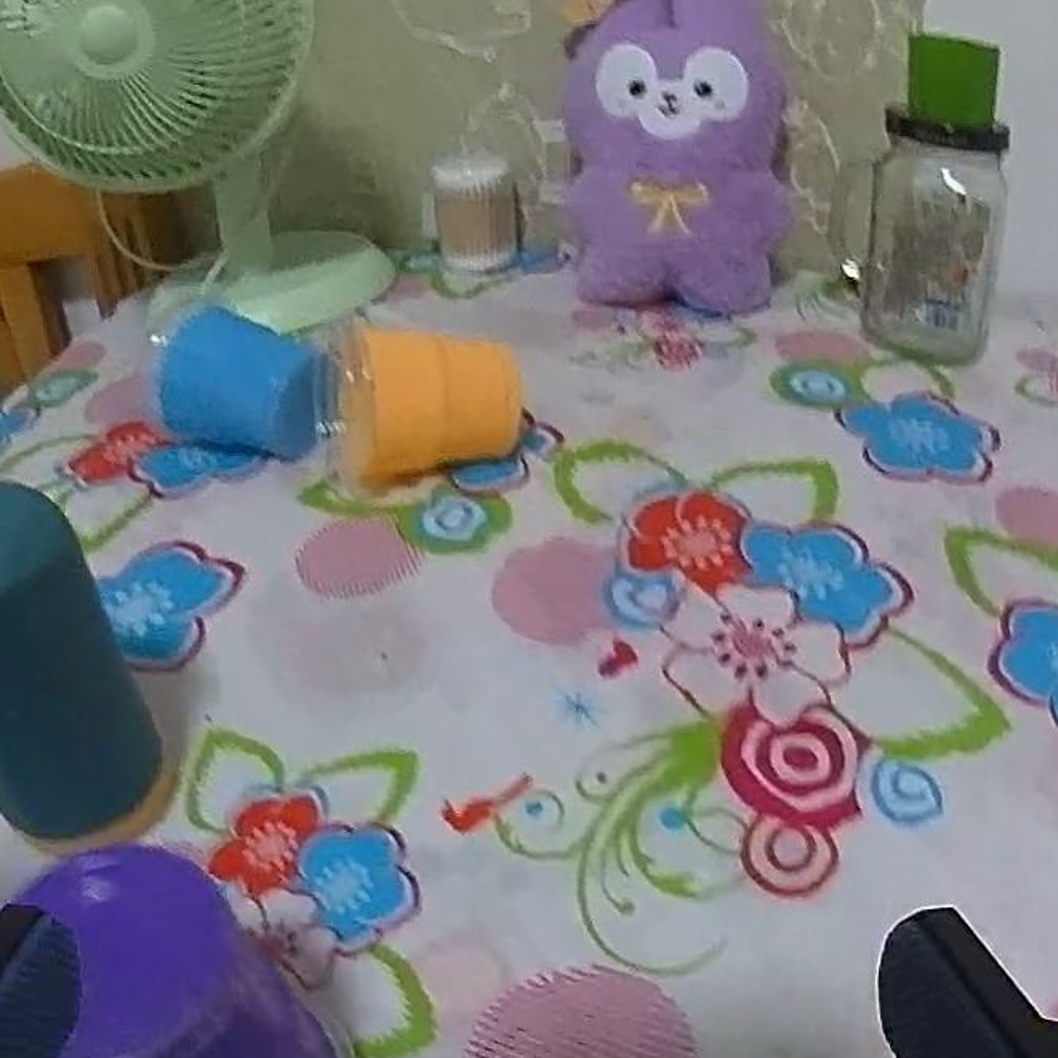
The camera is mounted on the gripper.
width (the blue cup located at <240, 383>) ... 6 cm
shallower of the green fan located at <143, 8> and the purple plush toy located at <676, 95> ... the green fan
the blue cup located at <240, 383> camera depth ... 44 cm
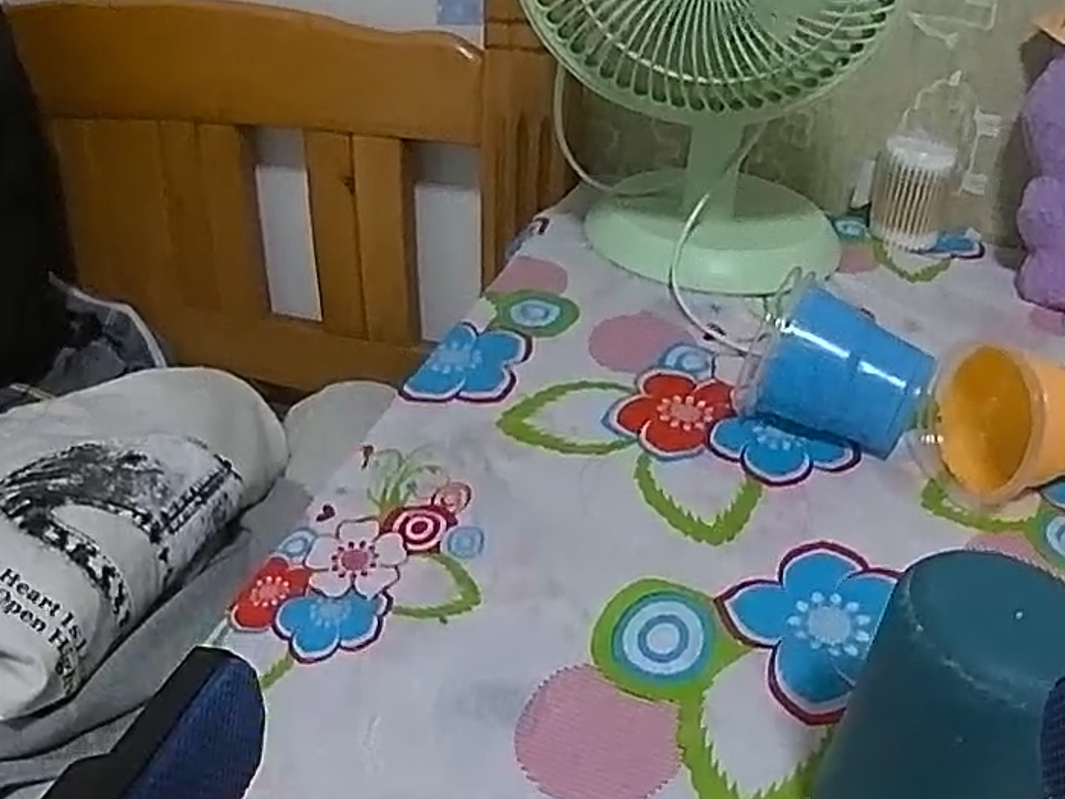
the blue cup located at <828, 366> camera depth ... 42 cm
